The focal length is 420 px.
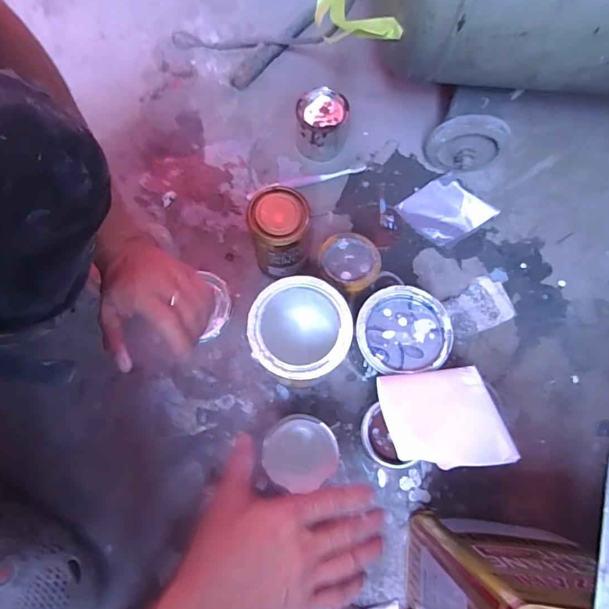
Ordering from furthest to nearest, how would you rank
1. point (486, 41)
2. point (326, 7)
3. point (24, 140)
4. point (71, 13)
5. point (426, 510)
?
point (71, 13) → point (426, 510) → point (326, 7) → point (486, 41) → point (24, 140)

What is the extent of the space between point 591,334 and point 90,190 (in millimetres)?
619

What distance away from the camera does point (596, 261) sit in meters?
0.601

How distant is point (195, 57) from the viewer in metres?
0.701

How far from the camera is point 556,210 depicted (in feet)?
2.041

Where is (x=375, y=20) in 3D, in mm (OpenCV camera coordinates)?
(67, -268, 389)

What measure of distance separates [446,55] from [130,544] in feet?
2.035

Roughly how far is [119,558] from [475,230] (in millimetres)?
618

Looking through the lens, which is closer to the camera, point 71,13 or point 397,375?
point 397,375

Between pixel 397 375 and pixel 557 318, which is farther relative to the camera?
pixel 557 318

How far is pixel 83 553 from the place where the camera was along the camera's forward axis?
18.93 inches

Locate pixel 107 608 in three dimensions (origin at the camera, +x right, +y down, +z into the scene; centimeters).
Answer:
(-21.2, 32.6, 46.0)

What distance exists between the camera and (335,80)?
2.248 ft

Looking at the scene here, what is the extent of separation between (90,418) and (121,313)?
0.716 ft

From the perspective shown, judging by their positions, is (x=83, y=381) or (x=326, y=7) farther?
(x=83, y=381)

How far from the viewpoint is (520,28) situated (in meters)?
0.352

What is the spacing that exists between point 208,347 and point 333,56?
52.0 centimetres

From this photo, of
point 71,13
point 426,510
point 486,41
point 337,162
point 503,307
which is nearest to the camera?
point 486,41

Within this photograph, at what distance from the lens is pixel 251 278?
591mm

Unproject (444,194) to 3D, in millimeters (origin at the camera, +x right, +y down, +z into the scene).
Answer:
(206, -162, 616)

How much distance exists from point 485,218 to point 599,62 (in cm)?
23.9

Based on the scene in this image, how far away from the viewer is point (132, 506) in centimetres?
50.9

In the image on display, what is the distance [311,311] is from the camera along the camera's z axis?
1.854 ft
